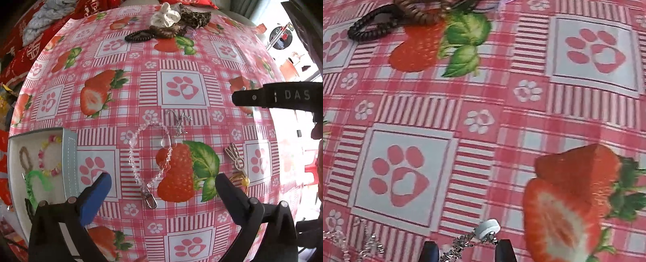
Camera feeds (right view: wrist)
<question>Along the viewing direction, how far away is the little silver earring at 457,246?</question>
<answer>The little silver earring at 457,246 is at a depth of 126 millimeters.</answer>
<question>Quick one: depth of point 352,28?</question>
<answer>The z-distance from the camera to point 352,28 is 234 millimeters.</answer>
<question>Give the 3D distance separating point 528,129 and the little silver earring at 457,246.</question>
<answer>As the crow flies, point 528,129 to the little silver earring at 457,246 is 89 millimeters.</answer>
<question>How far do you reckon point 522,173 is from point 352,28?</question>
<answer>Between point 522,173 and point 352,28, the distance is 221 millimeters.</answer>
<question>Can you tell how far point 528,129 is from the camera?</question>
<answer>In camera coordinates, point 528,129 has a depth of 174 millimeters.</answer>
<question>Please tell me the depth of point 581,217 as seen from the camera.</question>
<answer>The distance between the camera and point 581,217 comes out to 147 millimeters.</answer>
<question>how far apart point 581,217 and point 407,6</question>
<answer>Taking depth into account, point 581,217 and point 407,6 are 221 millimeters apart.</answer>
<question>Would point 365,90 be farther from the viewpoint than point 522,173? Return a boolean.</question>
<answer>True</answer>
